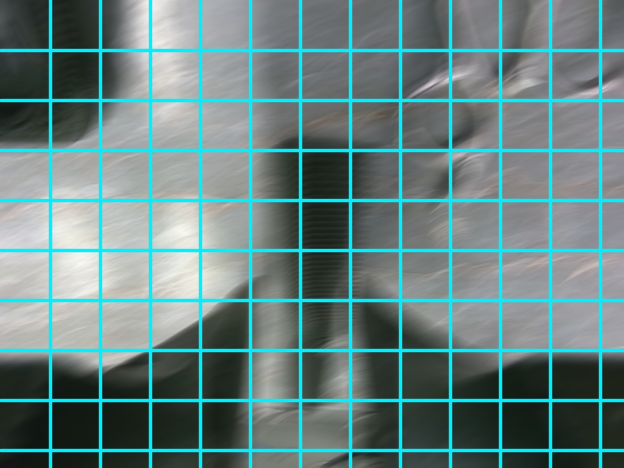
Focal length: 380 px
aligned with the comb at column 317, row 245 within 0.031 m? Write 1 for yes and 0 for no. 1
